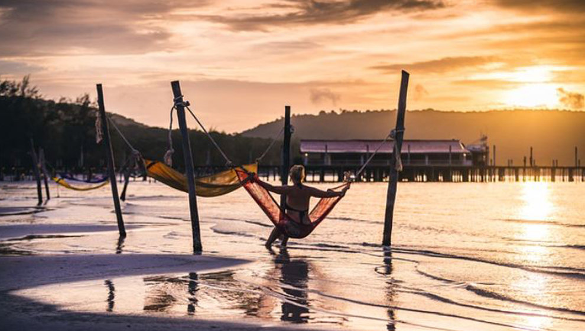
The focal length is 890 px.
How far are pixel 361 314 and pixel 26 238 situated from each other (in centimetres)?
980

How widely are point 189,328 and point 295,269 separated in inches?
170

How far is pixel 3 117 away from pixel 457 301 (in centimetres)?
6301

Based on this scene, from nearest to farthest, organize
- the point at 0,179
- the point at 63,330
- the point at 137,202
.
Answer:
the point at 63,330
the point at 137,202
the point at 0,179

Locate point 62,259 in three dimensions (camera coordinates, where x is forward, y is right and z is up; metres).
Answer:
(12.07, -3.11, -1.27)

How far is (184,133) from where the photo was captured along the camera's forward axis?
1329 cm

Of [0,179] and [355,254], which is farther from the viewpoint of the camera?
[0,179]

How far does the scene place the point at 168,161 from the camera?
14.8m

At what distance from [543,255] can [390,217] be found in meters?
2.94

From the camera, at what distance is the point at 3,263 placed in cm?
1159

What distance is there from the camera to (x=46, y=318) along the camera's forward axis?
24.9 feet

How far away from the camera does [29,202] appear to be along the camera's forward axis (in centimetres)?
3409

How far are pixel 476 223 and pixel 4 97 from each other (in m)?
54.3

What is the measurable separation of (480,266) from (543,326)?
511cm

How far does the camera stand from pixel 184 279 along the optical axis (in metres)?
10.1

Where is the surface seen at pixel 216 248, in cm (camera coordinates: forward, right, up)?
(1461, -124, -136)

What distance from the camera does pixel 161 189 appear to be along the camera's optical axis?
61.2 m

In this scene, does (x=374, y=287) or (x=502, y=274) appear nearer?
(x=374, y=287)

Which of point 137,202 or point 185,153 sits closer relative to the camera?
point 185,153

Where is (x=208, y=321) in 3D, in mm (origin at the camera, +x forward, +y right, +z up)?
(7539, -711, -1317)

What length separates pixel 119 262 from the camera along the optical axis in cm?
1183

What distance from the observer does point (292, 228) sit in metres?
12.9

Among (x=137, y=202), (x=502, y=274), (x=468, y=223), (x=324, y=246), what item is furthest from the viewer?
(x=137, y=202)
